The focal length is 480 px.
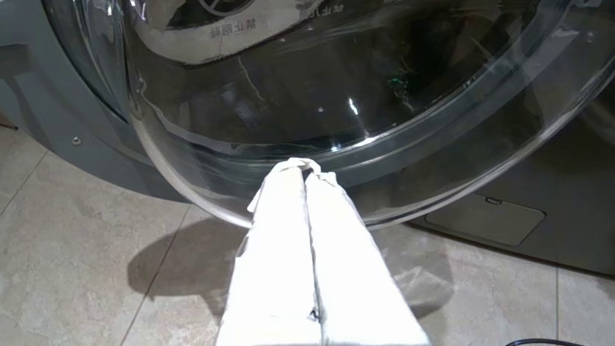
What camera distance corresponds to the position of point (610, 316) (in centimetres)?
86.7

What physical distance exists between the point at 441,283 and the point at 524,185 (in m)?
0.227

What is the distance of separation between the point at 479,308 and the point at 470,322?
0.110 feet

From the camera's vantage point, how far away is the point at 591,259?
870mm

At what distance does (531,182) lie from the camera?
0.766m

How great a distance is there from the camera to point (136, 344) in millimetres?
775

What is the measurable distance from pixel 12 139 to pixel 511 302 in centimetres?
106.7

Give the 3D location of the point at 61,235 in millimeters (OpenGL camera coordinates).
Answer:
(-483, -122, -890)

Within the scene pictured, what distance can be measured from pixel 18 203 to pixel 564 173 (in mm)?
979

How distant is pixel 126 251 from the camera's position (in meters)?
0.877

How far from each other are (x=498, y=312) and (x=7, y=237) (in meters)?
0.925

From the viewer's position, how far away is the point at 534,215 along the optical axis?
0.818 meters

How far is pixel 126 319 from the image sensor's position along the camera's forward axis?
80.1cm

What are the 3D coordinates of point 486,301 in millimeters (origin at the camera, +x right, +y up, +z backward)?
(309, -227, -867)

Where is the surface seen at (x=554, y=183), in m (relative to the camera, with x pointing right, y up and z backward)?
(0.362, -0.018, -0.757)

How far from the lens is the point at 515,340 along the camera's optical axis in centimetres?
82.7

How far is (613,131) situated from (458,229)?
30.3 centimetres

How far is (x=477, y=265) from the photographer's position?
90.8cm
